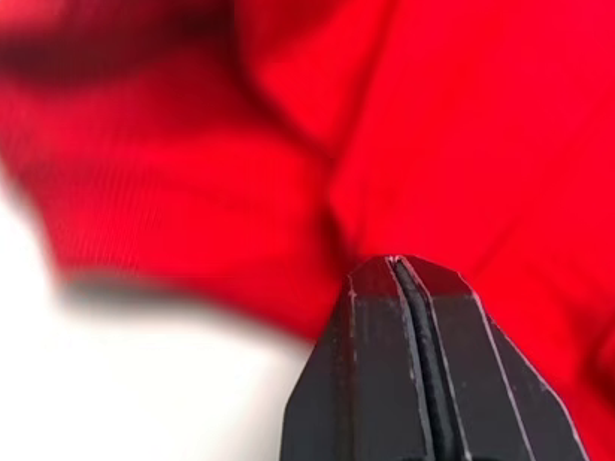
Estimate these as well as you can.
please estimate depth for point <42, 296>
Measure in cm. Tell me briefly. That's 10.1 cm.
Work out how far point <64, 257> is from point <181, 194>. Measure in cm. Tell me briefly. That's roughly 2.1 cm.
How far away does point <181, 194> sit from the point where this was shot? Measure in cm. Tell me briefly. Estimated at 9.9 cm.
